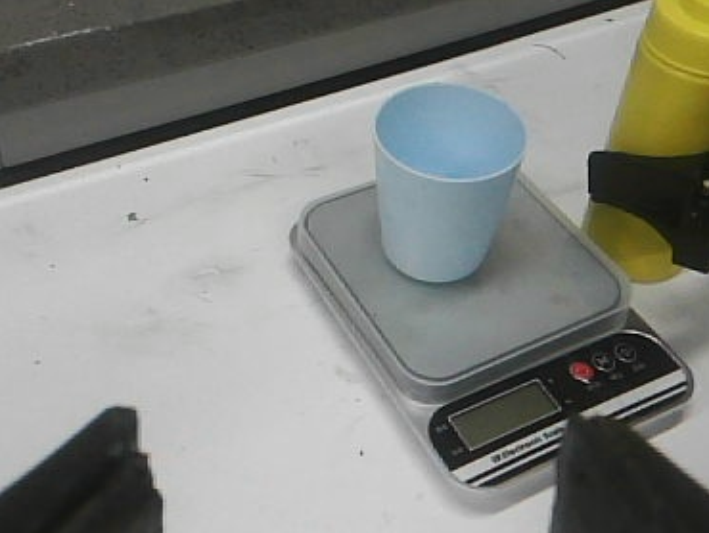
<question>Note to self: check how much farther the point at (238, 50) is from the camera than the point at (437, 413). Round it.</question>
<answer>approx. 16 cm</answer>
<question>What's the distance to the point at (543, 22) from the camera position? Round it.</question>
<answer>approx. 75 cm</answer>
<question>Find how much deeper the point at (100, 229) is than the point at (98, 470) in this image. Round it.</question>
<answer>approx. 47 cm</answer>
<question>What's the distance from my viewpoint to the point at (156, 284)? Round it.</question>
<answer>approx. 54 cm</answer>
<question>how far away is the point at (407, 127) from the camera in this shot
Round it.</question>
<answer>approx. 48 cm</answer>
